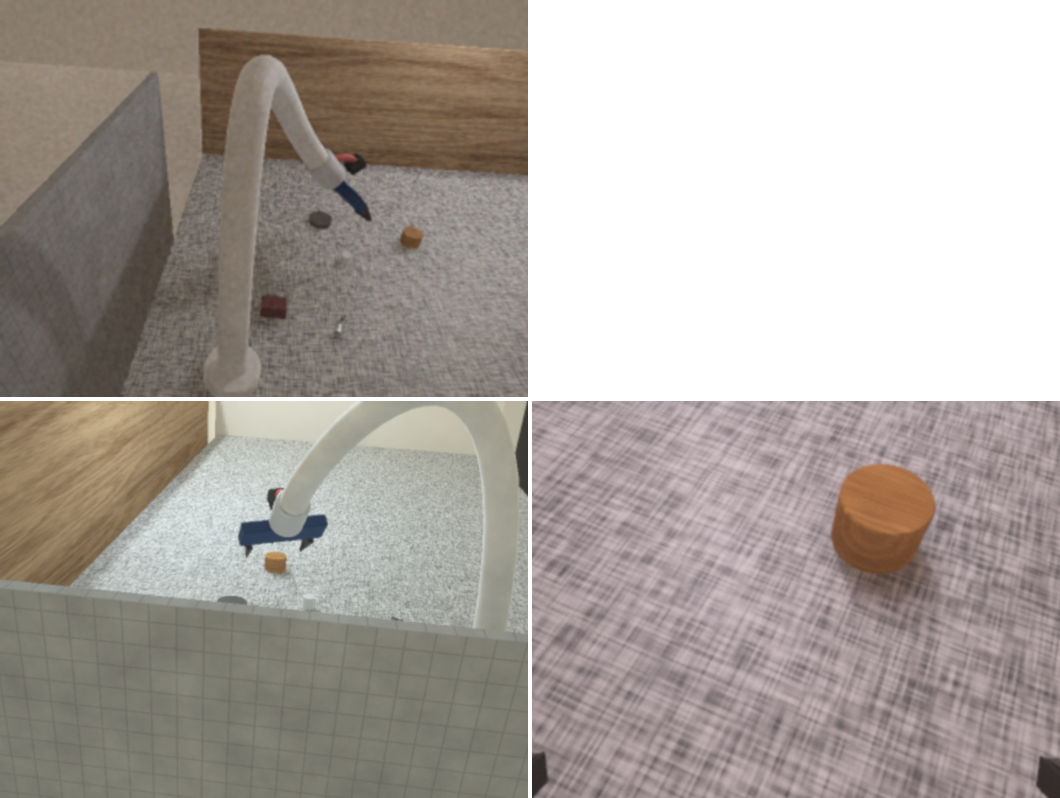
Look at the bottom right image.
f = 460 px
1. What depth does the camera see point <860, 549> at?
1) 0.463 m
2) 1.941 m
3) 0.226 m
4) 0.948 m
3
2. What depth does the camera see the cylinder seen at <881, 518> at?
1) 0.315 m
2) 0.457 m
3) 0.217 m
3
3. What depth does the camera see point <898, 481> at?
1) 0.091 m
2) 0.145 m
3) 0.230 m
3
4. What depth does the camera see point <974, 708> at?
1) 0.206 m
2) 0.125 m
1
